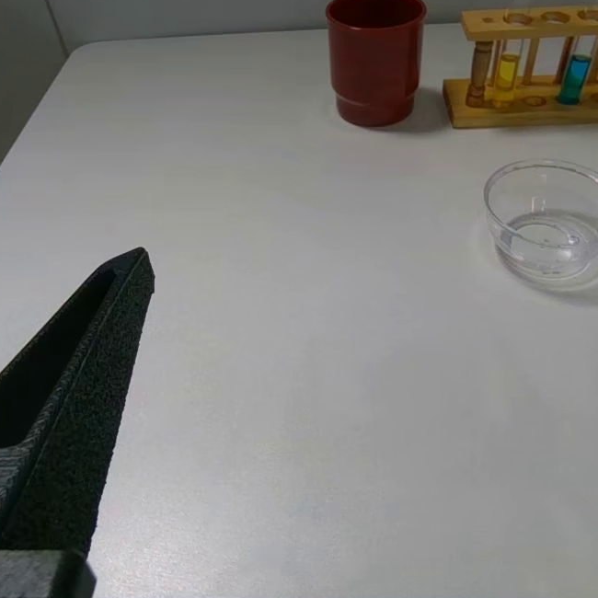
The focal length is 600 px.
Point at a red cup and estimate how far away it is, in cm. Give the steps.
Pixel: (362, 87)
Endpoints: (330, 58), (419, 58)
Apparent span = 419 − 330 = 89 px
True span ≈ 7.2 cm
Depth = focal length × true span / apparent span = 600 × 7.2 / 89 = 48.5 cm
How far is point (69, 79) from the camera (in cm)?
59.9
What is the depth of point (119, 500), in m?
0.292
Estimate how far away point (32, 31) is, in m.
0.673
